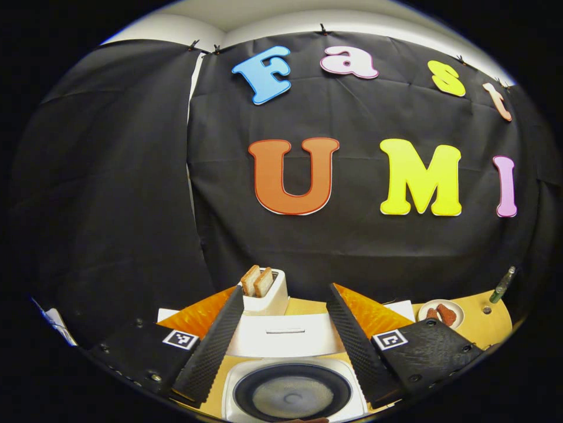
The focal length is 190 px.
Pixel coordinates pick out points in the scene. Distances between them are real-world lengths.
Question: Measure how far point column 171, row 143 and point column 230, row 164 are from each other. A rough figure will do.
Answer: 0.25 m

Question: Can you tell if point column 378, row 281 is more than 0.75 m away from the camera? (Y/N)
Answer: N

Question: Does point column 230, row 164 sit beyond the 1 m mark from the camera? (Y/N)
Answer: N

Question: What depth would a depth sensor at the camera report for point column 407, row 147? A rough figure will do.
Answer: 0.46 m

